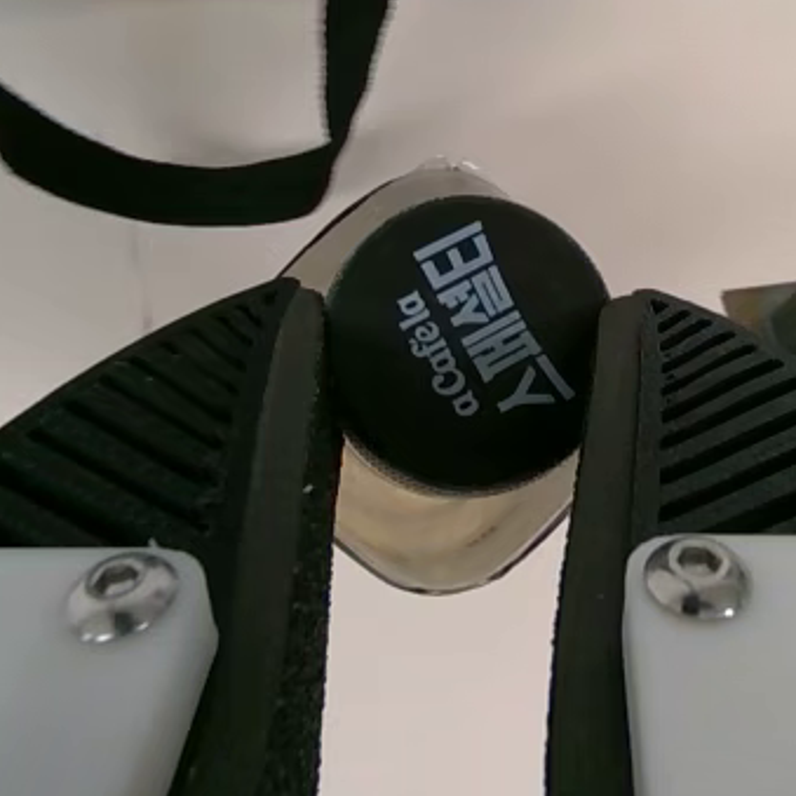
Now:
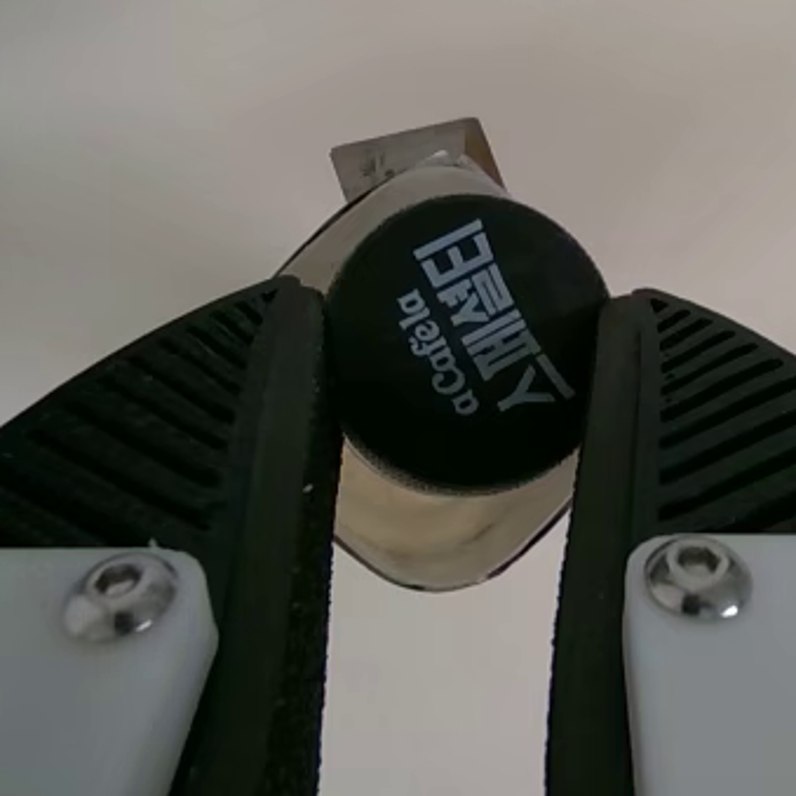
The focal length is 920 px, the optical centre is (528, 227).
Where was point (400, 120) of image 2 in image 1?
[779, 270]
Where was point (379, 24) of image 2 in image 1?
[762, 182]
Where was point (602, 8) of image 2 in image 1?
out of view
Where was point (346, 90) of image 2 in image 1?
[735, 238]
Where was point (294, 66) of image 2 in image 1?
[692, 213]
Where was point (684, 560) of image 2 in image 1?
on the gripper
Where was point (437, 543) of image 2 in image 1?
moved
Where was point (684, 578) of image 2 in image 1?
on the gripper
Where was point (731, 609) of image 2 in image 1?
on the gripper
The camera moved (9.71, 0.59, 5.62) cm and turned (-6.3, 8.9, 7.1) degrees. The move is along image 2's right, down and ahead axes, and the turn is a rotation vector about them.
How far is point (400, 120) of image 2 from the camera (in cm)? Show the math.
Same point in image 1: (779, 270)
Lens distortion: small
Corrected for the turn = (779, 270) rotated by (6.3, -8.9, -7.1) degrees = (628, 147)
Shift in x = 628 - 400 = 228 px
Pixels from centre = 628 - 528 = 100 px
Depth = (focal length * move right - pixels from centre * move ahead) / shift = (920 * 9.71 - 100 * 5.62) / 228 = (8933.2 - 562) / 228 = 8371.2 / 228 = 36.7 cm
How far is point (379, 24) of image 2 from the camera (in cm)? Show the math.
Same point in image 1: (762, 182)
Lens distortion: small
Corrected for the turn = (762, 182) rotated by (6.3, -8.9, -7.1) degrees = (603, 63)
Shift in x = 603 - 379 = 224 px
Pixels from centre = 603 - 528 = 75 px
Depth = (focal length * move right - pixels from centre * move ahead) / shift = (920 * 9.71 - 75 * 5.62) / 224 = (8933.2 - 421.5) / 224 = 8511.7 / 224 = 38.0 cm
